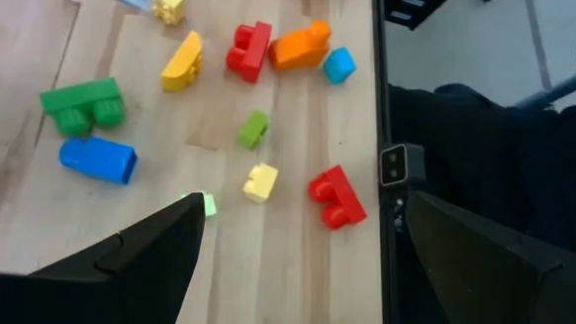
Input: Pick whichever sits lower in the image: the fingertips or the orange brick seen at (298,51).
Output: The fingertips.
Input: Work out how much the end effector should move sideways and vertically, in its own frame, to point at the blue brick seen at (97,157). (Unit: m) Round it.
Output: 0.17 m to the left, then 0.05 m down.
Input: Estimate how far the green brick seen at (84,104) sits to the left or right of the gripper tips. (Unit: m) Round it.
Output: 0.19 m to the left.
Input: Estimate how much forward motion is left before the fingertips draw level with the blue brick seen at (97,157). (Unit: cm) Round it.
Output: ~16 cm.
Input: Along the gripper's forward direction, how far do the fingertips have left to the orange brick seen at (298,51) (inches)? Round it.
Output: ~11 in.
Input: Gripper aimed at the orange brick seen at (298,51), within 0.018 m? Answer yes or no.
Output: No.
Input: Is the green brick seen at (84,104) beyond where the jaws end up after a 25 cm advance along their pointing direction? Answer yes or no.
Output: No.
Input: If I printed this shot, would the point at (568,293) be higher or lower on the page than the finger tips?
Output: Lower.
